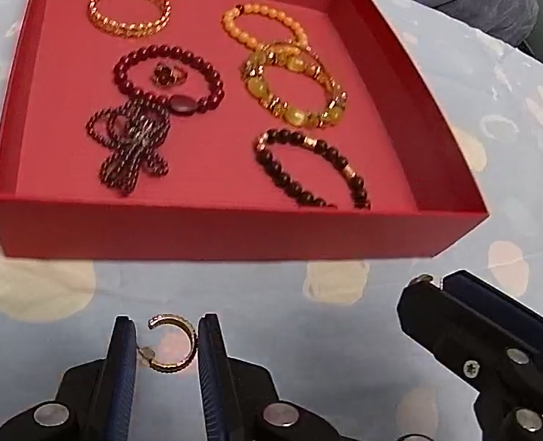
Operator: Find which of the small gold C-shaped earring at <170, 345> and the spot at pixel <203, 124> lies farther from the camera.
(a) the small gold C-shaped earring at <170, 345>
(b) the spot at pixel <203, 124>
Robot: (b)
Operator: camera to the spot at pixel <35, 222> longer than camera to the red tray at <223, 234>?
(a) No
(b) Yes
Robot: (a)
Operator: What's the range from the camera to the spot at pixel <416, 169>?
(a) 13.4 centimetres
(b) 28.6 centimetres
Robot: (b)
